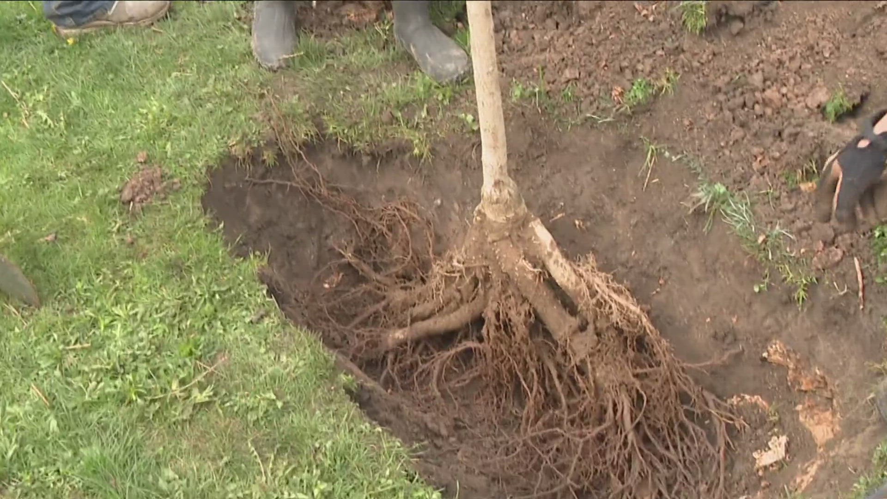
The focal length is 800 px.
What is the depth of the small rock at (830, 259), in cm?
248.4
